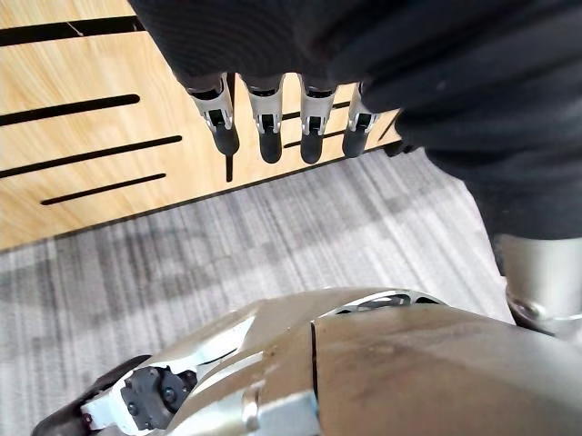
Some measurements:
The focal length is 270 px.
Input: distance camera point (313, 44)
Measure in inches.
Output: That's 2.4 inches.
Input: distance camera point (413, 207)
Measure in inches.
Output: That's 35.6 inches.
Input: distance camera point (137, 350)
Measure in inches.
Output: That's 21.4 inches.
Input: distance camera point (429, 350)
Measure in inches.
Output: That's 4.5 inches.
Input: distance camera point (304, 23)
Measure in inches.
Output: That's 2.2 inches.
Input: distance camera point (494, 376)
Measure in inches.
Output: That's 3.8 inches.
